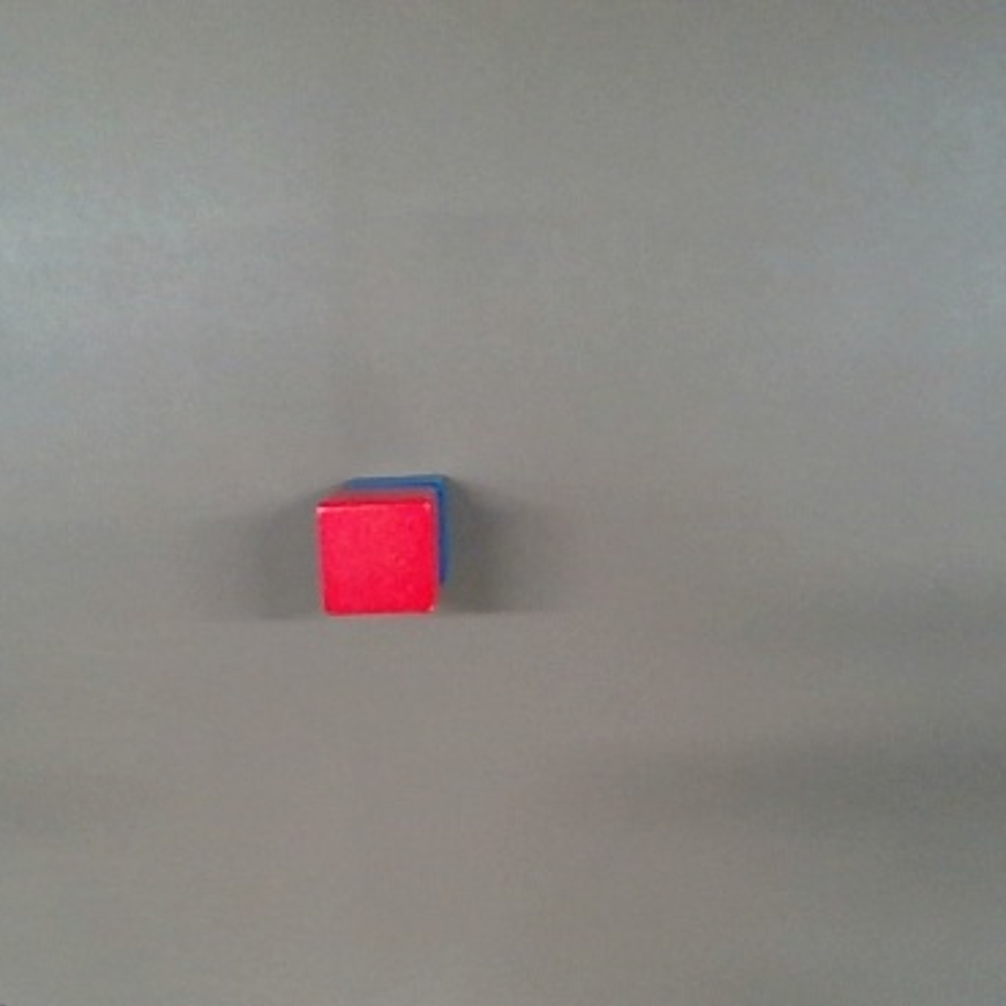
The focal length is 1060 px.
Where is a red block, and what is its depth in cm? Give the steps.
Pixel: (374, 532)
Endpoints: (377, 492), (377, 612)
Apparent size = 612 - 492 = 120 px
Physical size ≈ 5.0 cm
Depth = focal length · physical size / apparent size = 1060 · 5.0 / 120 = 44.2 cm
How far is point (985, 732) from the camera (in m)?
0.547
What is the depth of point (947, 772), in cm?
55.5
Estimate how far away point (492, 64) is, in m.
0.483
